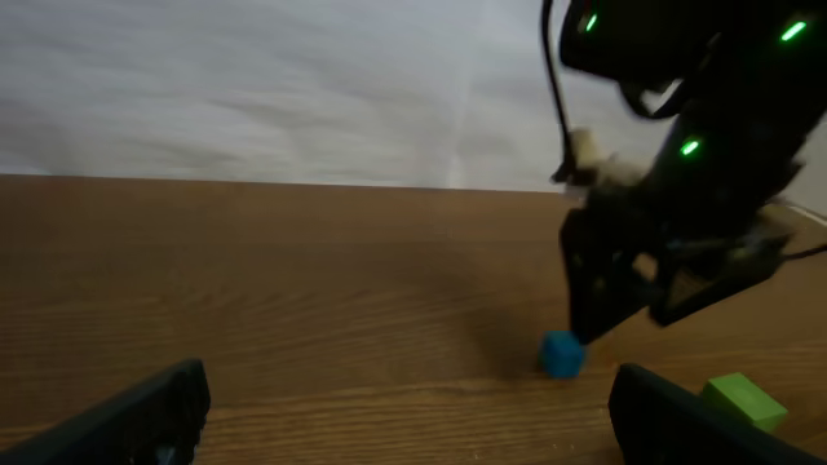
1. how far ahead of the gripper tips is the blue cube along its axis
Measure in cm. Leave out the unit.
20.5
2. How far must I translate sideways so my jaws align with the blue cube in cm?
right by 11.9
